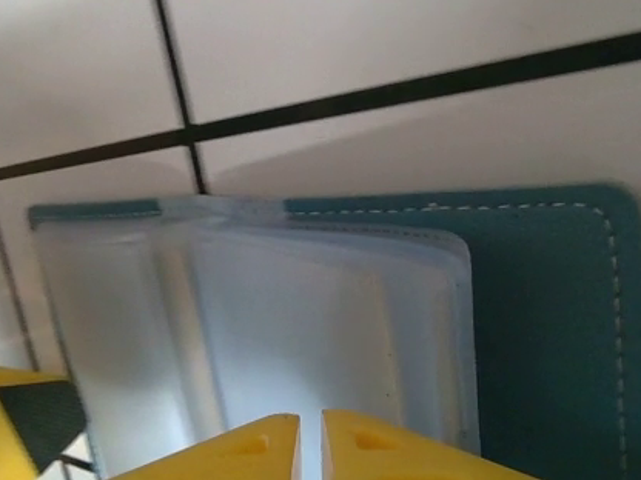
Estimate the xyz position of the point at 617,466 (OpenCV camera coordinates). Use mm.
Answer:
(46, 35, 97)

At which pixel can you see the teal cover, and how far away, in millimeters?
(546, 305), 96 millimeters

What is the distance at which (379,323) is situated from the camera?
110 mm

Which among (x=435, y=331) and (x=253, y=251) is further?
(x=253, y=251)

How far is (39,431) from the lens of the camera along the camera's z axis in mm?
172

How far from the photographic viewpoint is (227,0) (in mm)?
116

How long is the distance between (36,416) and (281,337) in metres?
0.090

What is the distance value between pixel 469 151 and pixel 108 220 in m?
0.099

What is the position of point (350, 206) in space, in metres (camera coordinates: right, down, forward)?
(0.005, -0.006, 0.113)

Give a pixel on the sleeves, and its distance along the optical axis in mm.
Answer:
(268, 320), 129 mm

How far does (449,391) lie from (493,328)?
1.3 cm

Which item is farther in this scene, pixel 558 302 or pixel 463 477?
pixel 558 302

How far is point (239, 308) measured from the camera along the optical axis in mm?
133

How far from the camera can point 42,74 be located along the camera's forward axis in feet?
0.514

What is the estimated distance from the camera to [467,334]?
0.102m

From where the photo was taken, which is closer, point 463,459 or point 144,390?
point 463,459

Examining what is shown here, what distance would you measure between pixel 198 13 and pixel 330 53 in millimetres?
33

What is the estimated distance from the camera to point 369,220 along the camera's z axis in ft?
0.367

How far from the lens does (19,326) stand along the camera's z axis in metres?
0.203
